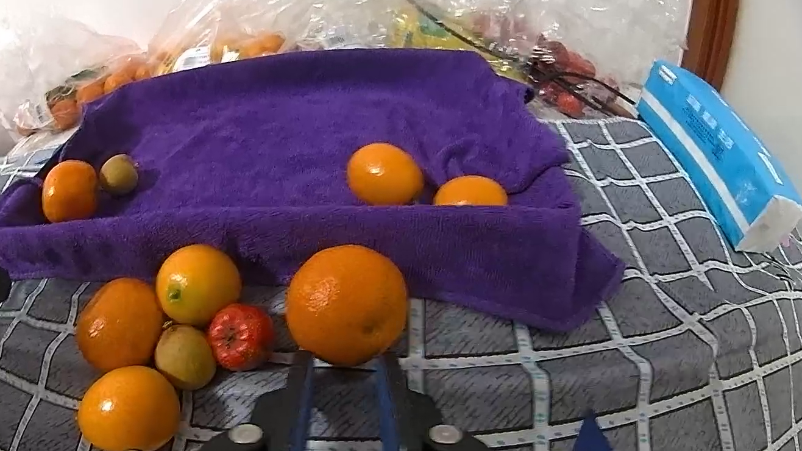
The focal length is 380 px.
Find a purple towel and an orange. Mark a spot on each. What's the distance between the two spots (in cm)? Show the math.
Purple towel: at (241, 150), depth ≈ 23.1 cm
Orange: at (345, 296), depth ≈ 11.3 cm
Difference across the image ≈ 10.9 cm
Depth difference = 23.1 - 11.3 = 11.8 cm
Straight-line distance = √(difference across the image² + depth difference²) = √(10.9² + 11.8²) = 16.1 cm
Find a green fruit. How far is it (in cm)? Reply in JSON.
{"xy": [119, 172], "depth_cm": 20.1}
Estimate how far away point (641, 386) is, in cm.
9.8
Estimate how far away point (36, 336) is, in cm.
14.5
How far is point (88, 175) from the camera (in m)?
0.187
